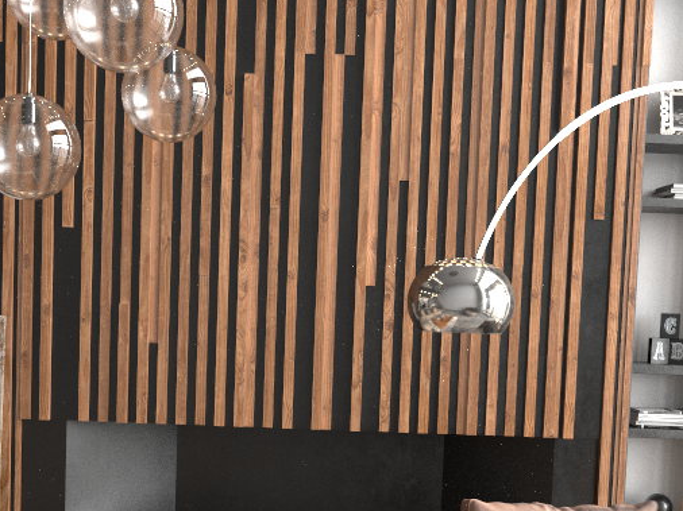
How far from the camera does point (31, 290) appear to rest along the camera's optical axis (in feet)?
16.7

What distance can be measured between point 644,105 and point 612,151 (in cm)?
23

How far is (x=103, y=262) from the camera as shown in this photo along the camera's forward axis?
5108 millimetres

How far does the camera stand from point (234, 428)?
18.2 ft

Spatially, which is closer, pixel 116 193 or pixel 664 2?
pixel 116 193

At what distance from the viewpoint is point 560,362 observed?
515cm

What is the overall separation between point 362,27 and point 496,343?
147 centimetres

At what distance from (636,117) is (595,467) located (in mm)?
1522

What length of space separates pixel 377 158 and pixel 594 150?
3.07 feet

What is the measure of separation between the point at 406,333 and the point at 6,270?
1751mm

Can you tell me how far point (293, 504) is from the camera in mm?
5549

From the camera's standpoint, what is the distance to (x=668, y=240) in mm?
5675

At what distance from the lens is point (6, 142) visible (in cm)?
261

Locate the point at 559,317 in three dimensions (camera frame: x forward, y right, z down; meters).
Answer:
(5.14, 0.94, 0.27)

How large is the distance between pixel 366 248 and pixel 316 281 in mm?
258

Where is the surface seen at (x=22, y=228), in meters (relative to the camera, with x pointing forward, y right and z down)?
(5.11, -1.38, -0.11)

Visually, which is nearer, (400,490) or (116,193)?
(116,193)

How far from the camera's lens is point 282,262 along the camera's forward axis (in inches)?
202

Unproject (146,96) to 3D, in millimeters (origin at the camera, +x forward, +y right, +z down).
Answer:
(2943, -477, -385)

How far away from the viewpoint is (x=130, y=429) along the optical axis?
535cm

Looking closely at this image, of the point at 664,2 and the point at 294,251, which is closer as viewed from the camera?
the point at 294,251
